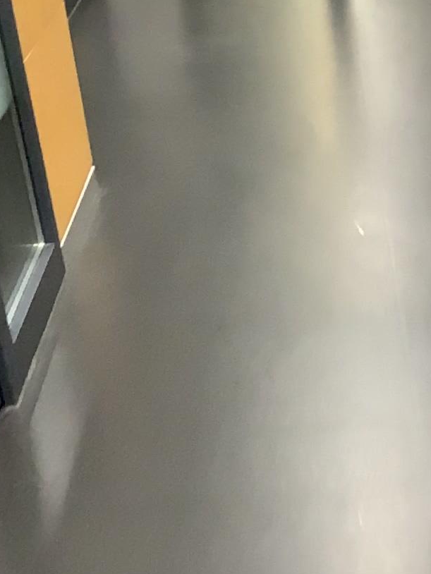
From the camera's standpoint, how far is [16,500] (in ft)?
7.34

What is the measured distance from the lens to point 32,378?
2.62 metres

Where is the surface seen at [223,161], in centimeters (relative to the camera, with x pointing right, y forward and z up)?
(3, 370, 41)

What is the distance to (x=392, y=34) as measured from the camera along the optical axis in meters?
4.64

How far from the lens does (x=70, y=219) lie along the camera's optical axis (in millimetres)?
3271

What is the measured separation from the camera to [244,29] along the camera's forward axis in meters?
4.96

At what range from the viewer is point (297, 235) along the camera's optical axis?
3.14m

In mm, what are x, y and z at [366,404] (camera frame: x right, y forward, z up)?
(321, 2367, -251)

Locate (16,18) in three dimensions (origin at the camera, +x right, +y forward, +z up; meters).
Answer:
(-0.51, 2.96, 0.69)

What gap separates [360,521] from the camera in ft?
6.70

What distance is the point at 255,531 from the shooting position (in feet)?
6.73

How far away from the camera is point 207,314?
2795 mm
